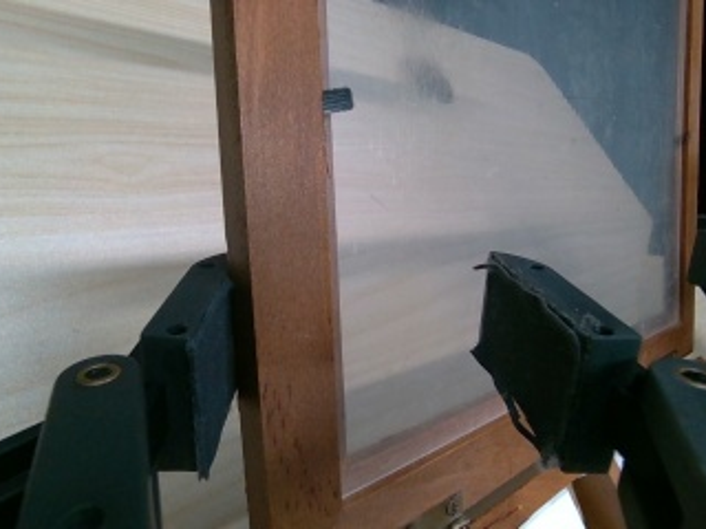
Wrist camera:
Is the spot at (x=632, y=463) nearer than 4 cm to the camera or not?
no
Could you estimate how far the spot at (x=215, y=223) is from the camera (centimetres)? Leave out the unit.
18.7
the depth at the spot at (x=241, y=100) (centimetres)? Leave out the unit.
7.5
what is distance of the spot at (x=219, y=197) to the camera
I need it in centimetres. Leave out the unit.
19.6
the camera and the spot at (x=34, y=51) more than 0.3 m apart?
no
